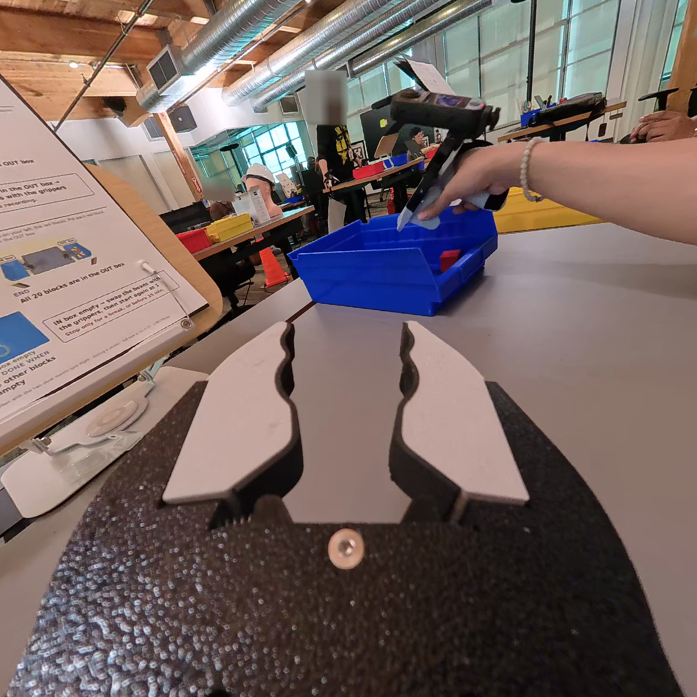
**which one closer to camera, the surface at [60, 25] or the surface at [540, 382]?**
The surface at [540, 382]

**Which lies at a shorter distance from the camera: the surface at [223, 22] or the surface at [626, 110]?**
The surface at [223, 22]

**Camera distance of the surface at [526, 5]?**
4.93 m

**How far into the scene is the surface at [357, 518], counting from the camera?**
0.20 m

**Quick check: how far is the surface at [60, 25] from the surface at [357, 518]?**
6.48 m

